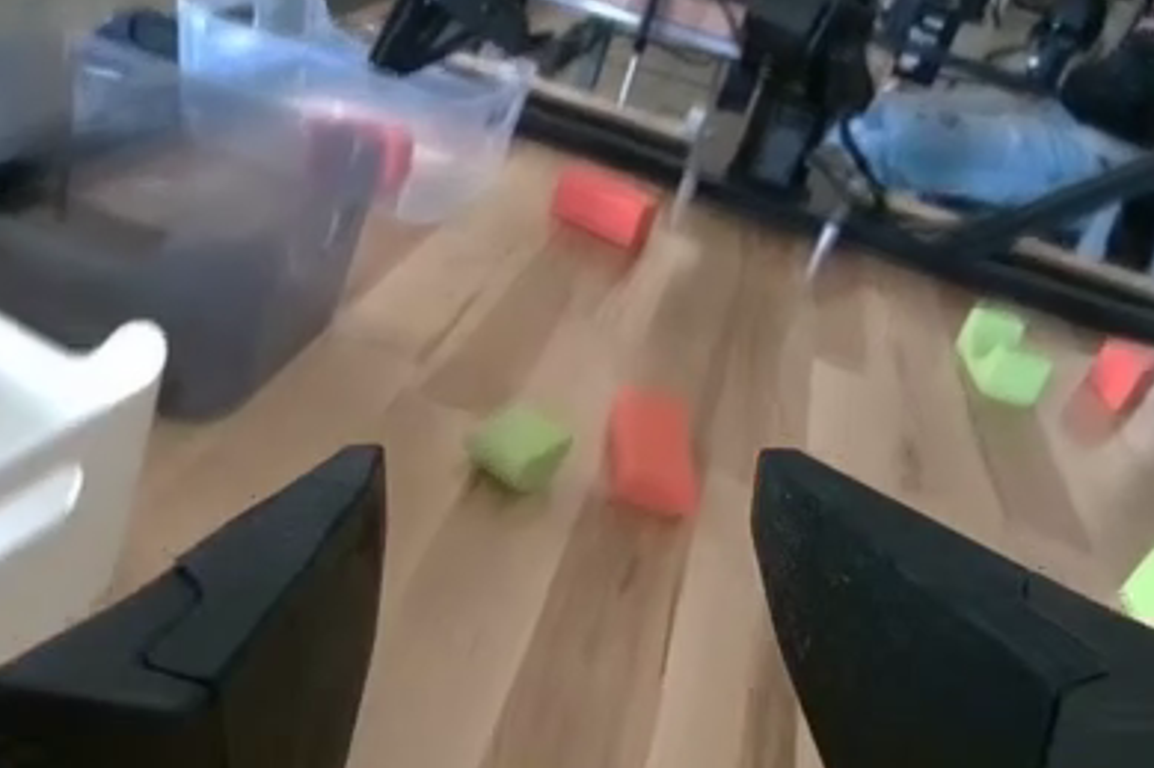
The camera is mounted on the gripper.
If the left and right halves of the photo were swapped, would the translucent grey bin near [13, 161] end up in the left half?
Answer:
No.
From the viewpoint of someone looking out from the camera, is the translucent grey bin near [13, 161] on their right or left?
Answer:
Left.
